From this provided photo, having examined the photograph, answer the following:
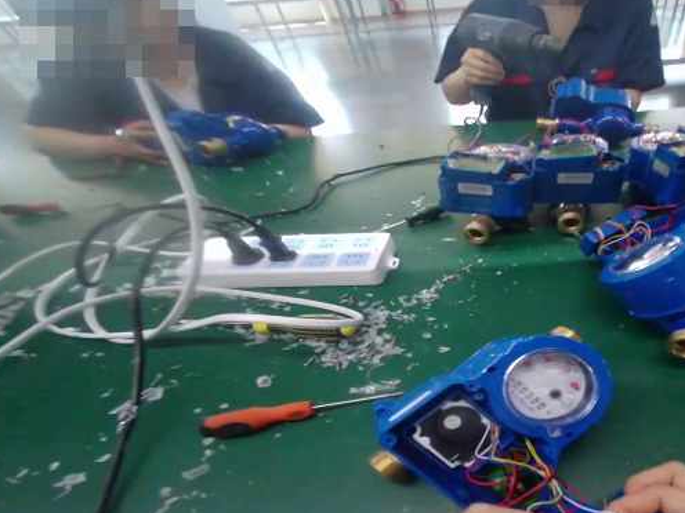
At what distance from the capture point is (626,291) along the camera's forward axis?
0.960ft

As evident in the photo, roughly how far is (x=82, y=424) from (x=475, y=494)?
371 mm

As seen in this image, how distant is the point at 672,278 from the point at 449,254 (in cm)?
29.5

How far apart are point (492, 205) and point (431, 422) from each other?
1.206 feet

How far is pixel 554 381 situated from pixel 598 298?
205 millimetres

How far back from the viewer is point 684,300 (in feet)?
0.872

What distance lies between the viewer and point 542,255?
1.593 ft

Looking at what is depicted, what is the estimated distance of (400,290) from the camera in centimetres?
49.3

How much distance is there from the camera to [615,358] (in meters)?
0.314

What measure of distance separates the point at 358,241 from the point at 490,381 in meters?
0.361

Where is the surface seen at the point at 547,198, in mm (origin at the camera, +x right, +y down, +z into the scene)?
(239, -100, 498)

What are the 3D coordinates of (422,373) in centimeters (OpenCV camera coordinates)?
(6.4, 13.5, 36.8)

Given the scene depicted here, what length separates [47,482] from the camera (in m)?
0.386

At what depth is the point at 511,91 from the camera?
1.088m

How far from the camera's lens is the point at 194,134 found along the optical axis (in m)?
0.990

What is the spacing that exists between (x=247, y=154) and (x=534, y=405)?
0.933 metres

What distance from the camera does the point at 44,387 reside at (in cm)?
51.0

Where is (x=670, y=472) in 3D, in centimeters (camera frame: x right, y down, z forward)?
(16.1, 14.5, 15.8)
